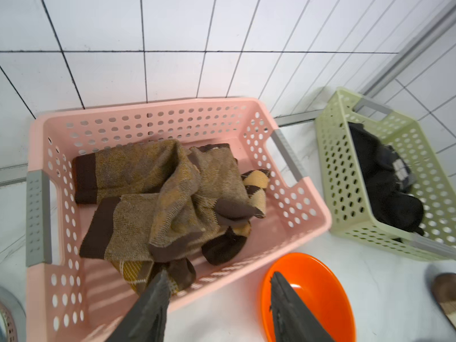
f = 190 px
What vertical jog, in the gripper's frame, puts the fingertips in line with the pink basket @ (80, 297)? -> 0.099 metres down
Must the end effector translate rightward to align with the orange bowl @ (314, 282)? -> Yes
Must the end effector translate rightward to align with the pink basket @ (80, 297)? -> No
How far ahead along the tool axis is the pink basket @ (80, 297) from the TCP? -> 0.053 metres
